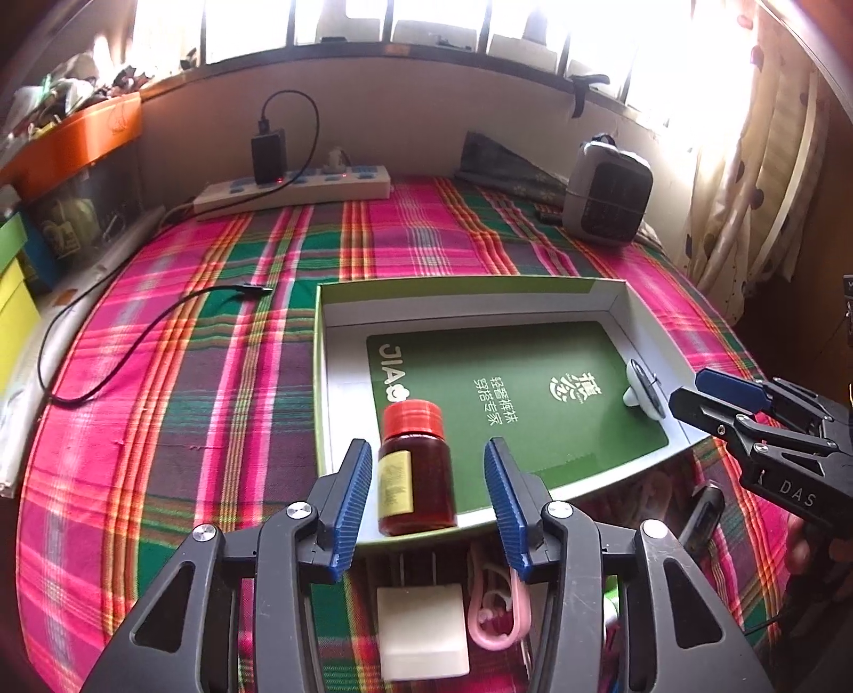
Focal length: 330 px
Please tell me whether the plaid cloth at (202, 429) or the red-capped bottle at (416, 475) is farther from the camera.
plaid cloth
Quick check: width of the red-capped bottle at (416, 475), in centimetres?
3
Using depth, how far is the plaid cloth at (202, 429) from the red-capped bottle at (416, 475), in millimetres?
126
